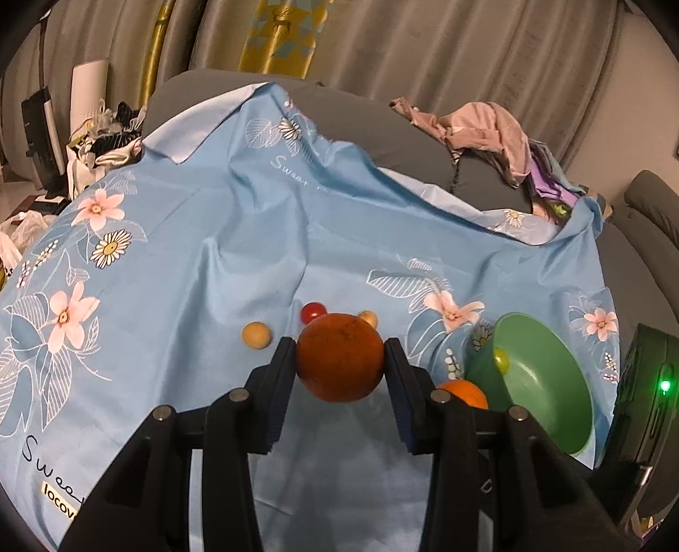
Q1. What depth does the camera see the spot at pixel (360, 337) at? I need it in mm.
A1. It's about 106 mm away.

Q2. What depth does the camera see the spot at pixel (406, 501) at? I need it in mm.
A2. It's about 157 mm away.

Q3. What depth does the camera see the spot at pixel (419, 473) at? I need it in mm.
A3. It's about 181 mm away.

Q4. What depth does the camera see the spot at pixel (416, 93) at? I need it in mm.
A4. It's about 781 mm away.

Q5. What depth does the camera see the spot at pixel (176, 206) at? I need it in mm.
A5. It's about 342 mm away.

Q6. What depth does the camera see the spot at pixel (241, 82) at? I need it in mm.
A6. It's about 446 mm away.

